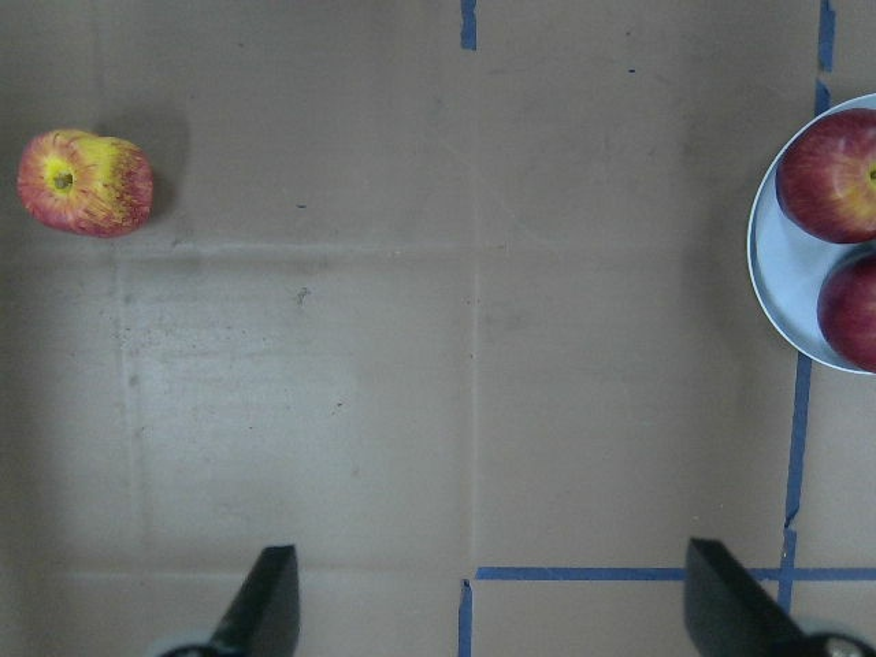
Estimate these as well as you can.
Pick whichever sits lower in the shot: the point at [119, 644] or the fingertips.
the point at [119, 644]
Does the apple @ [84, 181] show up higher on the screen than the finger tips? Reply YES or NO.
YES
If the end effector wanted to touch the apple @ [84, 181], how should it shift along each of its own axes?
8.8 in left, 4.8 in up and 8.8 in forward
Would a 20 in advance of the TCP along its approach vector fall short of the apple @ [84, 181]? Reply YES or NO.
NO
